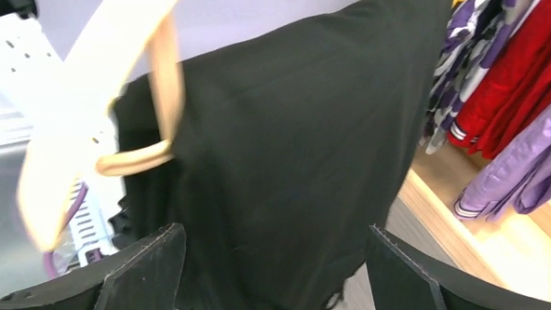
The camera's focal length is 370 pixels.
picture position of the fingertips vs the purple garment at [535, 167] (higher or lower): lower
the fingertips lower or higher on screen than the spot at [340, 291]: higher
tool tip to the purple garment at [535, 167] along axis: 23.1 centimetres
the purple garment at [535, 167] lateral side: right
